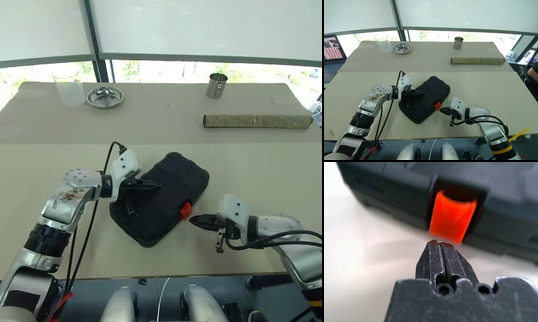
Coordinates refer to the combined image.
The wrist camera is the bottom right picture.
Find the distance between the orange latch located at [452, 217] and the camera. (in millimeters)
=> 92 mm
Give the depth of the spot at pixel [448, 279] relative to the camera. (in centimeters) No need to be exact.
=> 6 cm
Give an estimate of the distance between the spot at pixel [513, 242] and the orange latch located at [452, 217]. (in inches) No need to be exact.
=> 2 in
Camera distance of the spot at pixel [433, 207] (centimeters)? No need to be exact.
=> 10 cm
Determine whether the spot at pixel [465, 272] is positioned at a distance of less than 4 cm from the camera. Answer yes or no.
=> No
